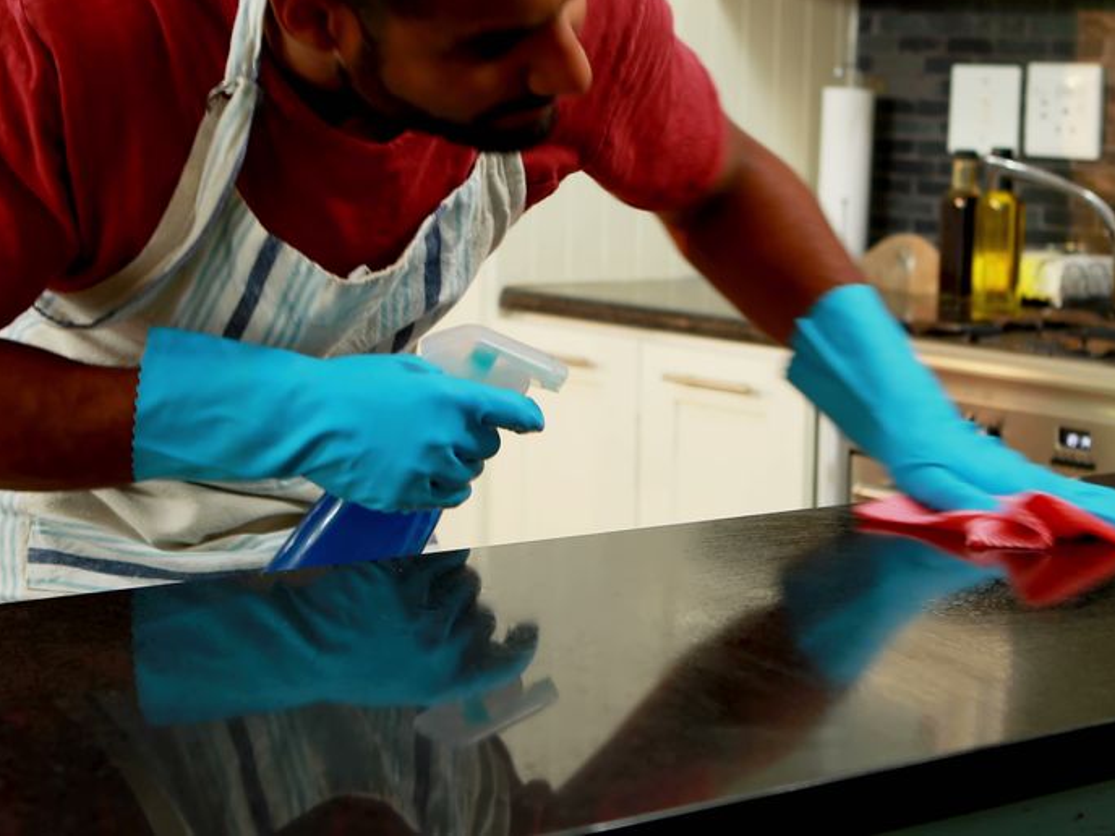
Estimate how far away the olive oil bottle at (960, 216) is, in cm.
335.4
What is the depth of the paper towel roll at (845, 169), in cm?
369.1
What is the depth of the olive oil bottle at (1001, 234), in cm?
334.2
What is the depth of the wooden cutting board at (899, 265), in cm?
346.3
